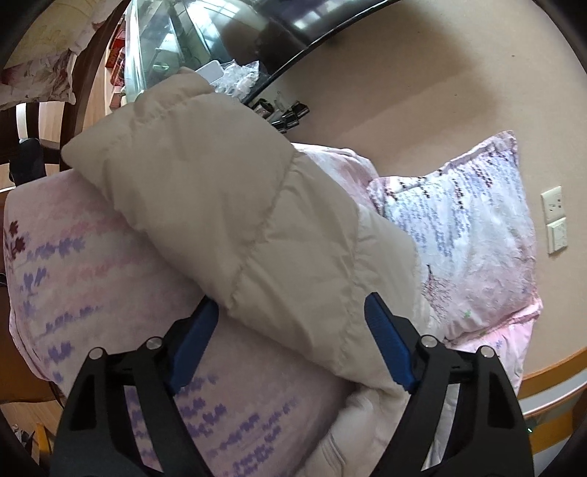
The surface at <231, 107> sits 14 cm from the camera.
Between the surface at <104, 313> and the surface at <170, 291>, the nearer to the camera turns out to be the surface at <104, 313>.
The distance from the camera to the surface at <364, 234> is 22 cm.
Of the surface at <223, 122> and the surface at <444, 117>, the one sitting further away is the surface at <444, 117>.
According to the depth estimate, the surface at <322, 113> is 57 cm from the camera.
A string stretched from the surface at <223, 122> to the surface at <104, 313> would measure 13 cm.
